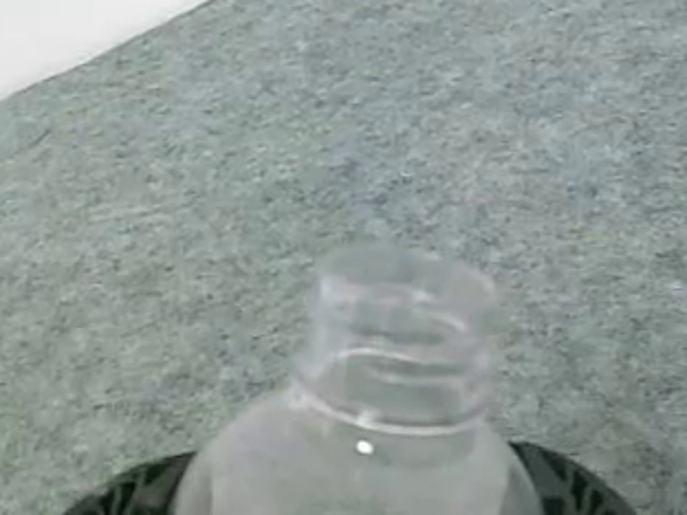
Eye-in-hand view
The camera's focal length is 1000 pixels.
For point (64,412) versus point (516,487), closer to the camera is point (516,487).
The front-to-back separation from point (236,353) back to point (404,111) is 5 cm.
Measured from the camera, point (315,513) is 11 cm away.
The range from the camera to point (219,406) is 25 cm.
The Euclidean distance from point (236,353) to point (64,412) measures 5 cm.
